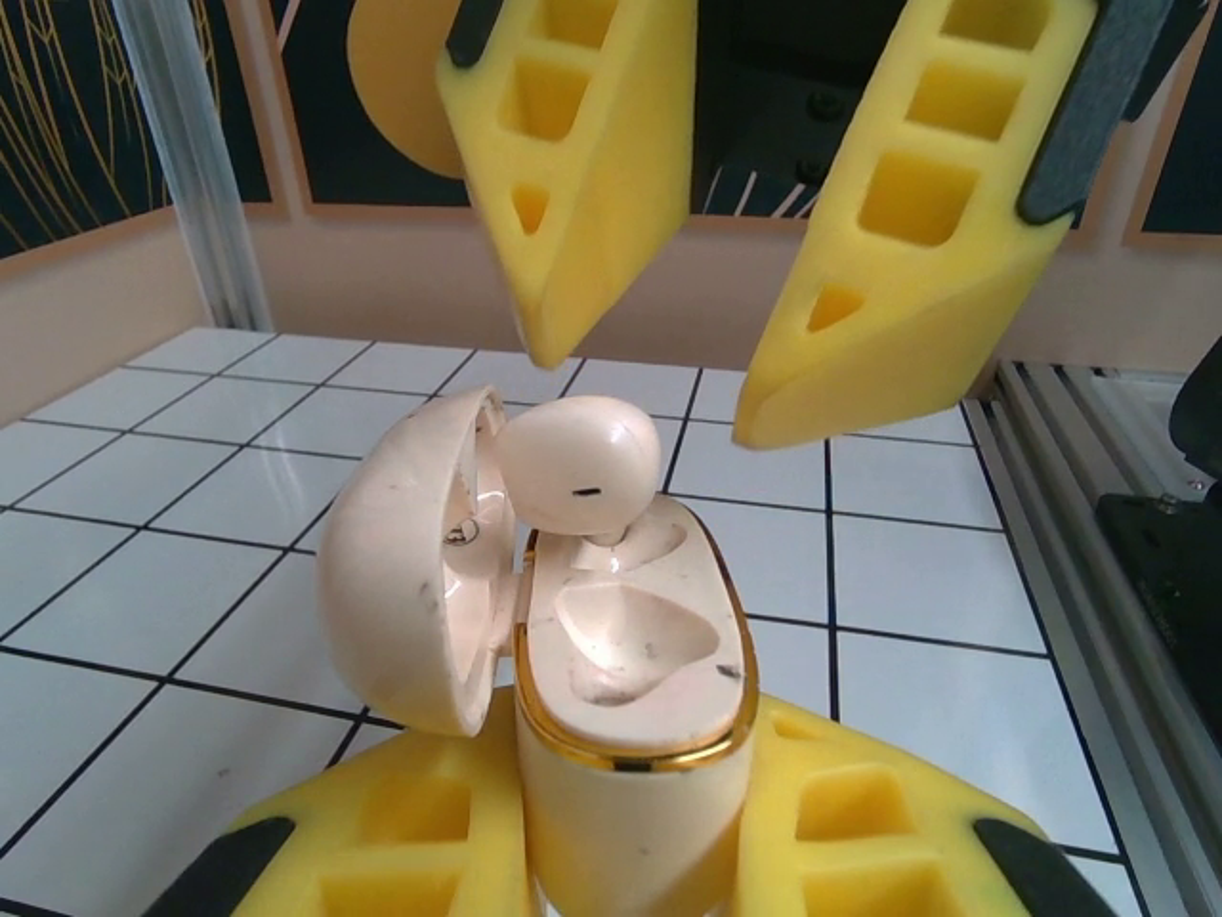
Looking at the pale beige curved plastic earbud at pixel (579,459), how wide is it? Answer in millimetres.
18
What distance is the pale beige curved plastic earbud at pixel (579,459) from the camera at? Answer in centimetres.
8.3
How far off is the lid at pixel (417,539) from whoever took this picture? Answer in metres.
0.071
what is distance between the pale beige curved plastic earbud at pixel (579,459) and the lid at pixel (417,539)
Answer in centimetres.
2.1
